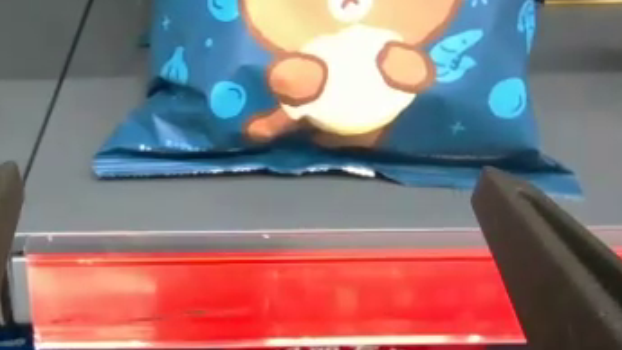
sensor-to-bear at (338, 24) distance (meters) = 0.224
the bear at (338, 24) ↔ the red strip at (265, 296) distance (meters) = 0.105
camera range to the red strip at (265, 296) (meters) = 0.227
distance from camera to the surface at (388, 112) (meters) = 0.233
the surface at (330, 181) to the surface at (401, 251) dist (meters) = 0.043
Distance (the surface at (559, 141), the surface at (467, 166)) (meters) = 0.063
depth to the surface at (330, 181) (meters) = 0.256
